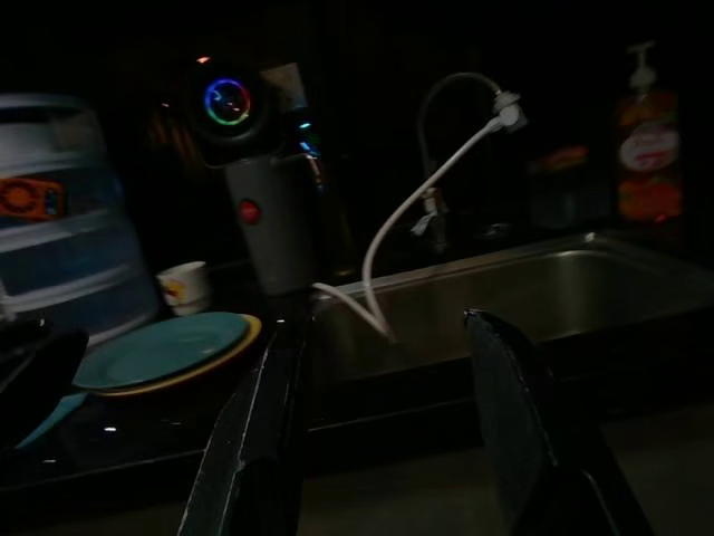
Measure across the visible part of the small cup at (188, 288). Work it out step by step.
True span ≈ 7.9 cm
Edge pixels: (163, 294), (209, 284)
Span in the image = √((209 - 163)² + (294 - 284)²) = 47 px
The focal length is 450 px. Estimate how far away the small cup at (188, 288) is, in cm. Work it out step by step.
Distance from the camera = focal length × true span / span in the image = 450 × 7.9 / 47 = 75.6 cm
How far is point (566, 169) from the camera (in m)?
0.787
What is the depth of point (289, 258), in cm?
79.0
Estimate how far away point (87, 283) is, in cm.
74.3
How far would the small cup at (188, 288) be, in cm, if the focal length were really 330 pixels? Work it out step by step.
Distance from the camera = focal length × true span / span in the image = 330 × 7.9 / 47 = 55.5 cm
